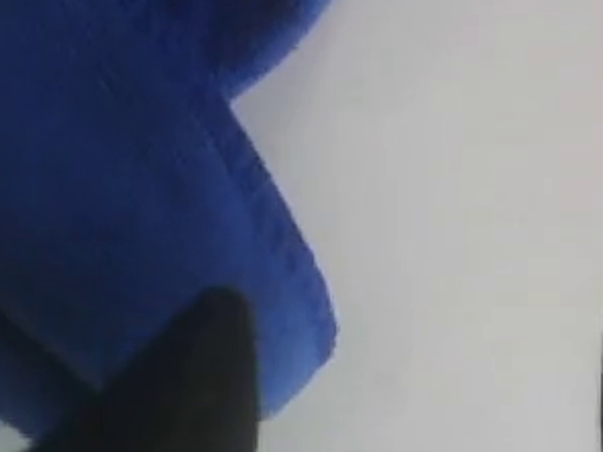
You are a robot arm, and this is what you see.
the spot at (544, 104) distance to camera (cm)	21.5
line length the spot at (467, 80) to the spot at (544, 104) (cm)	1.9
depth of the spot at (163, 214) (cm)	14.2
